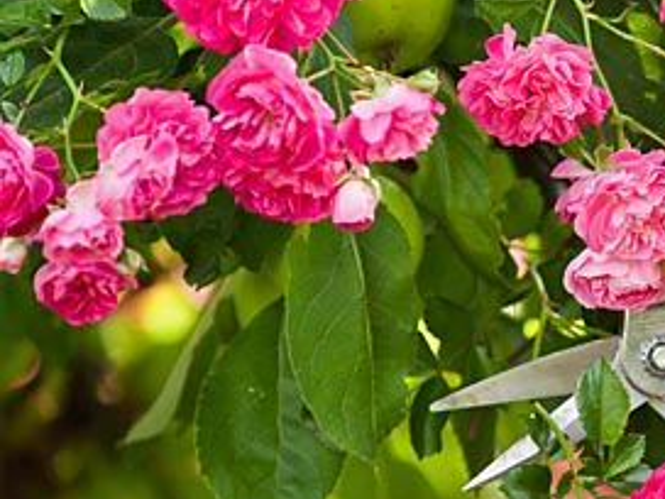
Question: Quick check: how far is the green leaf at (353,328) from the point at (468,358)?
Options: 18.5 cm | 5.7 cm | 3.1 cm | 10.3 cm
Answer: 10.3 cm

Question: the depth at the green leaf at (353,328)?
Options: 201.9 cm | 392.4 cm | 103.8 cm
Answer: 103.8 cm

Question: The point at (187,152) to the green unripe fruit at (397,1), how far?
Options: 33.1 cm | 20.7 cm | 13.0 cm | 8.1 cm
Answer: 8.1 cm

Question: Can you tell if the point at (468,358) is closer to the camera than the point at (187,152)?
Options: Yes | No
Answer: No

